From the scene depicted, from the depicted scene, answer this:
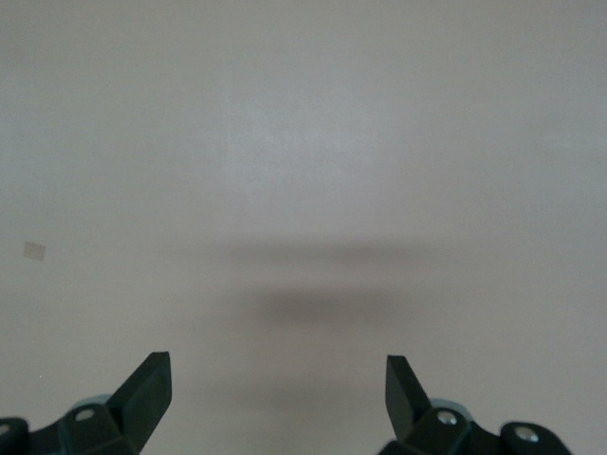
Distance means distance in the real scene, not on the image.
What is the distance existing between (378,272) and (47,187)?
49.1cm

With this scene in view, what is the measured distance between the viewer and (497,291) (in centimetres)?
54.1

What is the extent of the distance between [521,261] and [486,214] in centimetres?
8.9

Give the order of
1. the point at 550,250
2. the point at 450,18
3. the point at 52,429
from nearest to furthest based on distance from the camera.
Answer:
the point at 52,429 < the point at 450,18 < the point at 550,250

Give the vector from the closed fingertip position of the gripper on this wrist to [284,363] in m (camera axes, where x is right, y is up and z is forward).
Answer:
(-0.022, -0.143, 0.387)

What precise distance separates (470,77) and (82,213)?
58.2 centimetres

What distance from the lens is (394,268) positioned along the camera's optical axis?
1.759 ft

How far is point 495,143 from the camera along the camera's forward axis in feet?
1.694

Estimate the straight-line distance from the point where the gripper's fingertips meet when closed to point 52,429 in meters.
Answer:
0.086

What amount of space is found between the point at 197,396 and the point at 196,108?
427mm

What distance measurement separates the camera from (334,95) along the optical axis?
0.507m

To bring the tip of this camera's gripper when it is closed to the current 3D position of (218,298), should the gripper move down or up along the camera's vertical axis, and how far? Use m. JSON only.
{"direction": "down", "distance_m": 0.042}

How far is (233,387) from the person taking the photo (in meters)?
0.555

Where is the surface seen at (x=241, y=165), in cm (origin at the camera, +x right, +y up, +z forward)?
(-9.1, 9.0, 51.7)

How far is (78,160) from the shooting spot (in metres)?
0.515

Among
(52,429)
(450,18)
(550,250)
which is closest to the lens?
(52,429)

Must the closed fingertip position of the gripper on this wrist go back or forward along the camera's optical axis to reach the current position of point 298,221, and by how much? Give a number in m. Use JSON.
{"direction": "forward", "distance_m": 0.363}

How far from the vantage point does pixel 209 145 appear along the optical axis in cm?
51.4

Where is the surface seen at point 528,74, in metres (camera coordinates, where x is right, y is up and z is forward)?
(0.310, 0.215, 0.506)

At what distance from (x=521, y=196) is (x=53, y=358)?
0.732 metres

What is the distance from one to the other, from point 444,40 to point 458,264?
316 millimetres

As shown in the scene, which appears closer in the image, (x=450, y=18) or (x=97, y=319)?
(x=450, y=18)

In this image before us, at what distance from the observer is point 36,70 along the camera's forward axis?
0.501 metres

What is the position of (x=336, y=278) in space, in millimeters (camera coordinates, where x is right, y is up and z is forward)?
(44, -72, 537)

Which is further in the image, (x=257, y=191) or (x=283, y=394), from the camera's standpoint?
(x=283, y=394)

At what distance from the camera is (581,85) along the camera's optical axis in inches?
19.99

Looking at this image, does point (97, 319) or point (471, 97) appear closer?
point (471, 97)
